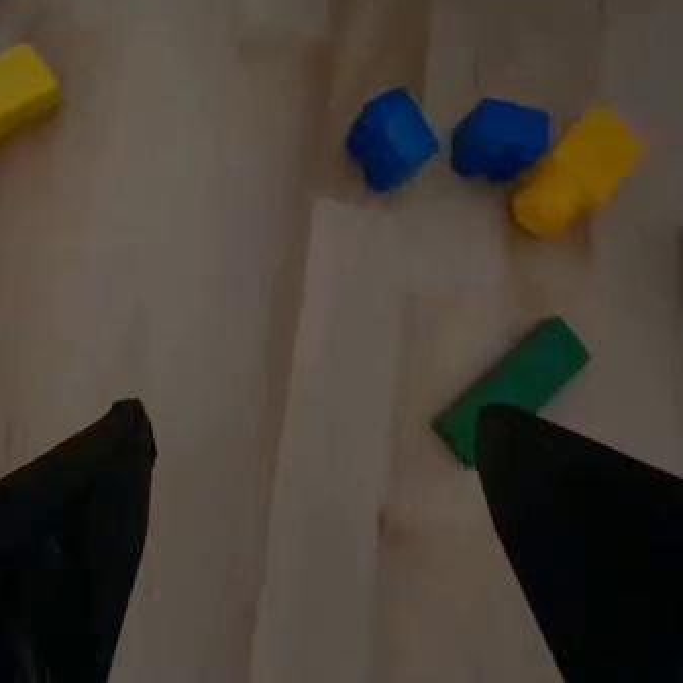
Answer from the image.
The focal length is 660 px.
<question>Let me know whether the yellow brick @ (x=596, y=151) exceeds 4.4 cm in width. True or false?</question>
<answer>False</answer>
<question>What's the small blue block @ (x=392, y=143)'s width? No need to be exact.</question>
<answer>3 cm</answer>
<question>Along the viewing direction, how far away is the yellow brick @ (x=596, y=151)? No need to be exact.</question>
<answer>29 cm</answer>
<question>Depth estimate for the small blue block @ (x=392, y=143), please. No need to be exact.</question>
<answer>28 cm</answer>
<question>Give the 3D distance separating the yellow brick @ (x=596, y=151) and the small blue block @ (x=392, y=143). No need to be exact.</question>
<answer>10 cm</answer>
